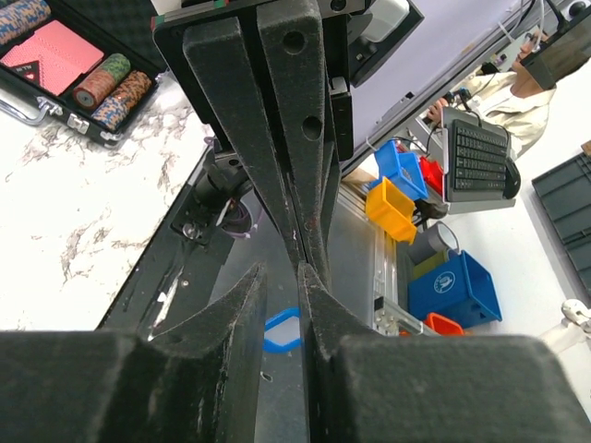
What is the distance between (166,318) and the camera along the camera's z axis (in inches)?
20.67

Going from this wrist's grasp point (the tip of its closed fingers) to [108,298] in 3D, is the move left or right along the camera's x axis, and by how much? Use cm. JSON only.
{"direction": "left", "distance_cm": 25.1}

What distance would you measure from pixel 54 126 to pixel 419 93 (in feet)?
2.258

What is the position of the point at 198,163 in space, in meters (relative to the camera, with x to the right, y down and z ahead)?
(-0.199, -0.124, 0.721)

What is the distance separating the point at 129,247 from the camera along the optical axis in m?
0.543

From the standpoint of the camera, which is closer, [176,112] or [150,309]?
[150,309]

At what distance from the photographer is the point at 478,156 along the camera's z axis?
2.361 ft

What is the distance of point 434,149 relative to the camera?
0.821m

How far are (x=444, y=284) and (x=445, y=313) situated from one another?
0.194m

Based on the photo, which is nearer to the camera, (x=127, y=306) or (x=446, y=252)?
(x=127, y=306)

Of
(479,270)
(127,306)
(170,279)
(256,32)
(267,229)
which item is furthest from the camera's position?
(479,270)

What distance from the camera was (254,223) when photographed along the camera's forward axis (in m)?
0.741

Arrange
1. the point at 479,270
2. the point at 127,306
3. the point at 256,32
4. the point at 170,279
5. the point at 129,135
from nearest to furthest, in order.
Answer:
1. the point at 256,32
2. the point at 127,306
3. the point at 170,279
4. the point at 129,135
5. the point at 479,270

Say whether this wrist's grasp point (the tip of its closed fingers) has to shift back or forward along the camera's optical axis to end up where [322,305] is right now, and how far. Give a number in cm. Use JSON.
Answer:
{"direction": "back", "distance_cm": 5.1}

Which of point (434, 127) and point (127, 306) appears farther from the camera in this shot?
point (434, 127)

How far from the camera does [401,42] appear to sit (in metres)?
0.470

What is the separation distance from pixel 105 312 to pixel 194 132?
16.72 inches

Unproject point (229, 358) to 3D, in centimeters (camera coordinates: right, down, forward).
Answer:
(-1.3, 2.4, 6.6)

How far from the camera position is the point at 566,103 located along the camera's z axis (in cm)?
263.7

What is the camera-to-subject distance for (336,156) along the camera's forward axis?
0.650ft

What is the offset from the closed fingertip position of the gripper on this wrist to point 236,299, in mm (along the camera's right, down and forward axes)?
(-11, 2, -47)

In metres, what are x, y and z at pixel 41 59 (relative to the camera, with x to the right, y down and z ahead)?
(-0.413, -0.267, 0.574)

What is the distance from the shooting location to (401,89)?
30.84 inches

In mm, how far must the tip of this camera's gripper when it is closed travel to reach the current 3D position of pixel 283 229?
20

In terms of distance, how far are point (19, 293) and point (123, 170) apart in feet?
0.826

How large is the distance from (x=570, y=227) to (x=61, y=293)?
256.8 cm

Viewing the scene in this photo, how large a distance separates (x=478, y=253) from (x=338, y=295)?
2.219m
